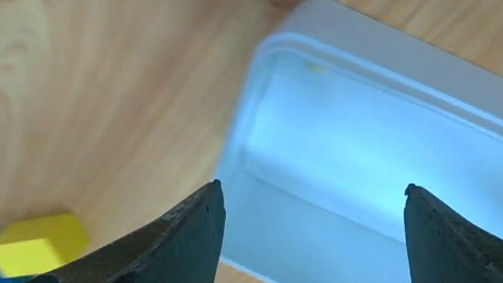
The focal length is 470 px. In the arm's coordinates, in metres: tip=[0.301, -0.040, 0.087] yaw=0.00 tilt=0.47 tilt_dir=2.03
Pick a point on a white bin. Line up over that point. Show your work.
White bin: at (372, 115)
Where the gripper would land: (352, 104)
Offset right in the image ≈ 0.010 m
Offset up in the image ≈ -0.005 m
Image right, in the arm's axes = (cos(yaw), sin(yaw)) = (cos(0.00), sin(0.00)) = (1.000, 0.000)
Image up, in the arm's axes = (-sin(yaw), cos(yaw)) = (0.000, 1.000)
Move = offset right * image right + offset up * image up = 0.010 * (1.000, 0.000) + (-0.005) * (0.000, 1.000) = (0.010, -0.005) m
Target = tip + move = (0.301, -0.040) + (0.010, -0.005) = (0.311, -0.045) m
Length of the move = sqrt(0.010^2 + (-0.005)^2) = 0.011 m
Lined up already (within 0.02 m)? 0.011 < 0.02, so yes
